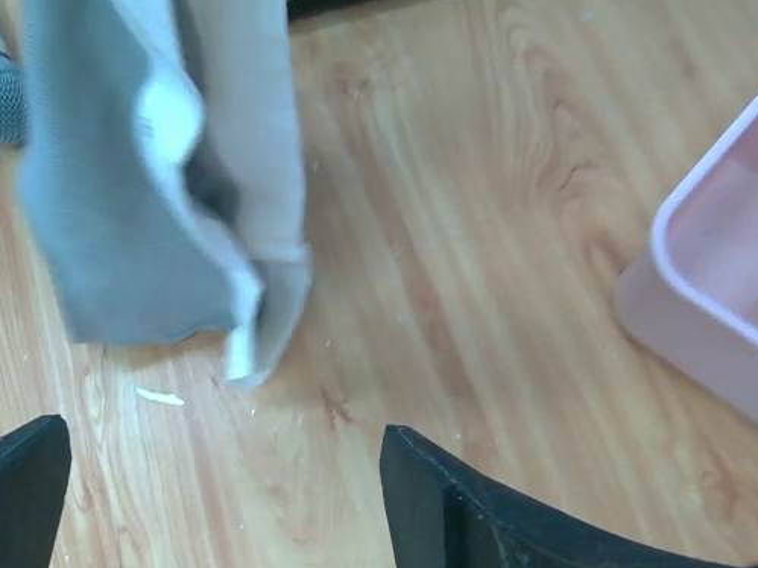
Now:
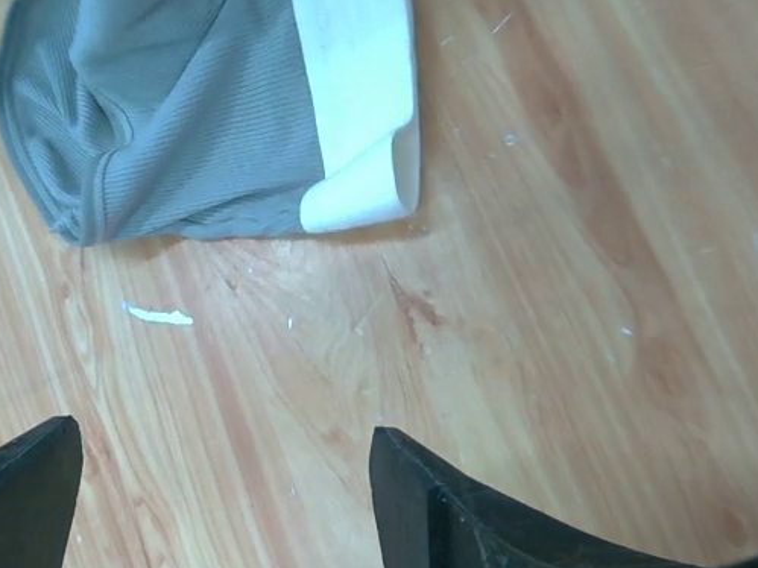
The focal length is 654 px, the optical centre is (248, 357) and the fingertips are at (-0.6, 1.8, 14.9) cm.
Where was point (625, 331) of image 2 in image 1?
[457, 436]
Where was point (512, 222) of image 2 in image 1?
[399, 366]
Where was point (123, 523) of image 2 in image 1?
[107, 546]
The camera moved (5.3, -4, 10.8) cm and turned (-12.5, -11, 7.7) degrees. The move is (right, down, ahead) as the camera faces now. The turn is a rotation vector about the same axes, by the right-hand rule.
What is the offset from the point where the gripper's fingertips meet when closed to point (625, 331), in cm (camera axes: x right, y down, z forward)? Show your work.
Same point in image 1: (457, 436)
Lens distortion: small
Corrected for the turn = (457, 436) rotated by (12.5, 11, -7.7) degrees = (607, 253)
Disparity in y = 253 - 331 = -78 px
Pixels from centre = 253 - 357 = -104 px
Depth = (focal length * move down - pixels from centre * move ahead) / disparity = (654 * (-4) - (-104) * 10.8) / (-78) = (-2616 - (-1123.2)) / (-78) = -1492.8 / (-78) = 19.1 cm
Right of the camera = (x - centre x) * depth / focal length = (625 - 248) * 19.1 / 654 = 11.0 cm
Down from the camera = (y - centre y) * depth / focal length = (331 - 357) * 19.1 / 654 = -0.8 cm
From the fingertips = (right, down, depth) - fingertips = (11.0, -0.8, 19.1) - (-0.6, 1.8, 14.9) = (11.6, -2.6, 4.2) cm
If I closed now, would that point be between the fingertips? no
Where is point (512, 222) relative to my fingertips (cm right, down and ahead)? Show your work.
Same point in image 1: (399, 366)
Lens distortion: small
Corrected for the turn = (399, 366) rotated by (12.5, 11, -7.7) degrees = (535, 186)
Disparity in y = 186 - 222 = -36 px
Pixels from centre = 186 - 357 = -171 px
Depth = (focal length * move down - pixels from centre * move ahead) / disparity = (654 * (-4) - (-171) * 10.8) / (-36) = (-2616 - (-1846.8)) / (-36) = -769.2 / (-36) = 21.4 cm
Right of the camera = (x - centre x) * depth / focal length = (512 - 248) * 21.4 / 654 = 8.6 cm
Down from the camera = (y - centre y) * depth / focal length = (222 - 357) * 21.4 / 654 = -4.4 cm
From the fingertips = (right, down, depth) - fingertips = (8.6, -4.4, 21.4) - (-0.6, 1.8, 14.9) = (9.2, -6.2, 6.5) cm
If I closed now, would that point be between the fingertips? no
